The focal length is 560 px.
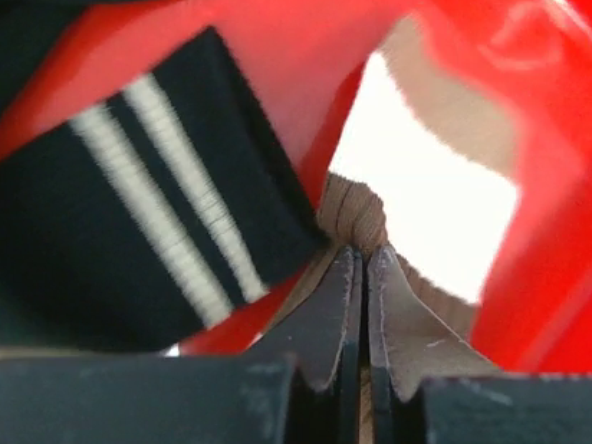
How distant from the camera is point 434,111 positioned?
0.19 m

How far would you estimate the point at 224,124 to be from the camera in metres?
0.19

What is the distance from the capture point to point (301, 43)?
195 mm

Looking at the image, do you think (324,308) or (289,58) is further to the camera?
(289,58)

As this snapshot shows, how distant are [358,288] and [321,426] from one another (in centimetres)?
6.5

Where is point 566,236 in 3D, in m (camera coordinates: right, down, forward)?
(0.105, 0.006, 0.207)

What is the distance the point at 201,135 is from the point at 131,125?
22 millimetres

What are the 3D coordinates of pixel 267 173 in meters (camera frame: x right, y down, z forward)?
(-0.009, -0.016, 0.186)

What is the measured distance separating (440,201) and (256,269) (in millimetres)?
67

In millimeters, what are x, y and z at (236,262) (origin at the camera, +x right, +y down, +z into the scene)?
(-19, 13, 184)

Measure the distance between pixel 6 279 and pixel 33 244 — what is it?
1.5cm

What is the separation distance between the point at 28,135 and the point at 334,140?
0.316 ft

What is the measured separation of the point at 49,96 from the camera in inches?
7.17

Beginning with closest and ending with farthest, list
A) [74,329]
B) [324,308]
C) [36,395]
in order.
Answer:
[36,395]
[324,308]
[74,329]

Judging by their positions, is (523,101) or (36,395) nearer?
(36,395)

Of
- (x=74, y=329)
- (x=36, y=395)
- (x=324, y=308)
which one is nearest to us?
(x=36, y=395)

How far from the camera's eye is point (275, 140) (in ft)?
0.61

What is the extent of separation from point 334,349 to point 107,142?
125 millimetres

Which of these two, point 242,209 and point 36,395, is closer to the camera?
point 36,395

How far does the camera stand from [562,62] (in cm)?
20.3

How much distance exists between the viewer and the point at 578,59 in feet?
0.67

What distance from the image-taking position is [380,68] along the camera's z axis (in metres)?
0.19

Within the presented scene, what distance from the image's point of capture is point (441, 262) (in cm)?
19.0
